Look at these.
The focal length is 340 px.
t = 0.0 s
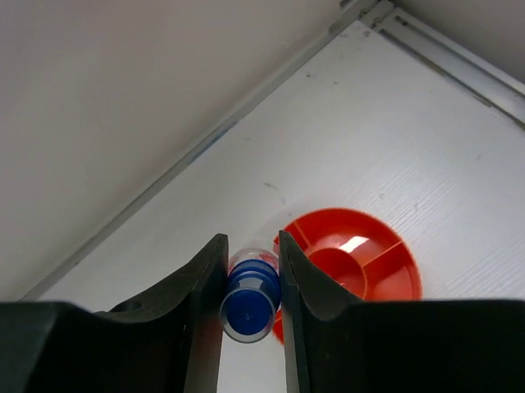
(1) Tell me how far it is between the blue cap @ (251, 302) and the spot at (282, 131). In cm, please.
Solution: 41.3 cm.
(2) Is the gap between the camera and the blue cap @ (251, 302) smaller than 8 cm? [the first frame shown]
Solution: No.
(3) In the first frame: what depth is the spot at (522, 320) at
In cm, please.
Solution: 3.2 cm.
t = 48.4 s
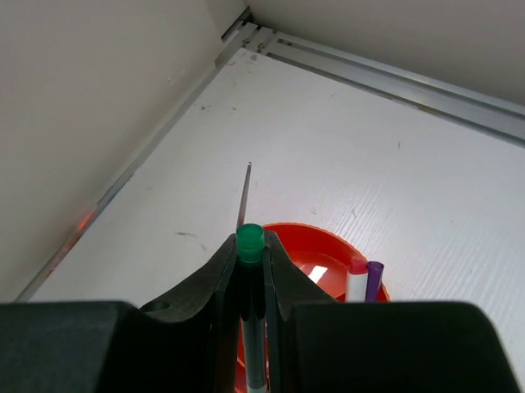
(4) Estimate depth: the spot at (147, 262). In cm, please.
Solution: 38.9 cm.
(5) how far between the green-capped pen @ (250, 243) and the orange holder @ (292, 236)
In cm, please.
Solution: 15.0 cm.
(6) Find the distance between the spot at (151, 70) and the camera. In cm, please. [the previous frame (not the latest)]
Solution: 41.1 cm.
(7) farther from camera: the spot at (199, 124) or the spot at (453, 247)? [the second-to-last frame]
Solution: The spot at (199, 124).
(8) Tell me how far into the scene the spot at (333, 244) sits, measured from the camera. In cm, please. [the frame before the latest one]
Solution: 33.7 cm.
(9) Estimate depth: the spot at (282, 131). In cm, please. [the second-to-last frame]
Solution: 49.8 cm.
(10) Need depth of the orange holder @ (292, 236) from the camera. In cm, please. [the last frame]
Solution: 27.1 cm.
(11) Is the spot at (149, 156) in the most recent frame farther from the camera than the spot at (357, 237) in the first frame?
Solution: Yes.
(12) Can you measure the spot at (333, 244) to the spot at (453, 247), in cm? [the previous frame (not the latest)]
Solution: 14.8 cm.
